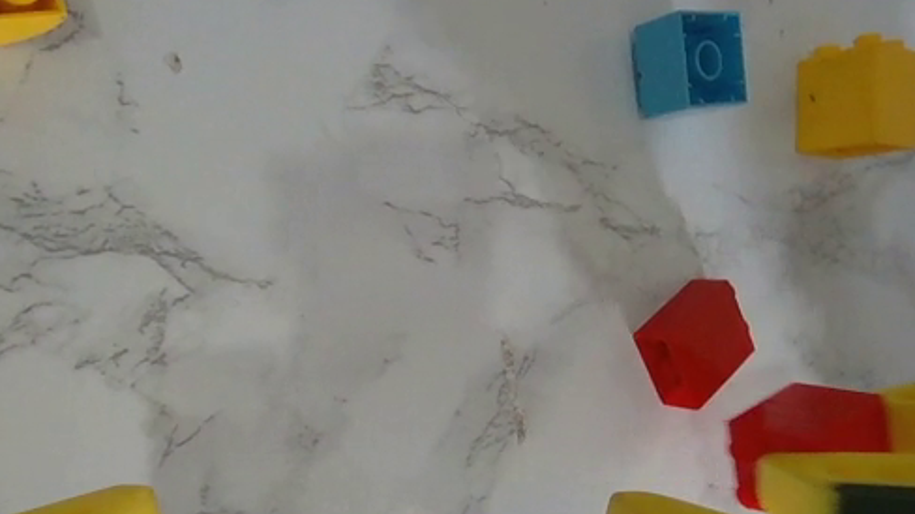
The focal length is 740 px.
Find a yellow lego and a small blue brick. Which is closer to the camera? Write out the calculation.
Yellow lego: at (859, 94), depth ~ 28.3 cm
Small blue brick: at (689, 57), depth ~ 24.3 cm
Depths: 24.3 < 28.3
Closer to the camera: small blue brick
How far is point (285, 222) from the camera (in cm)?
19.7
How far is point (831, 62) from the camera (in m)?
0.292
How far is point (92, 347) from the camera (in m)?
0.175
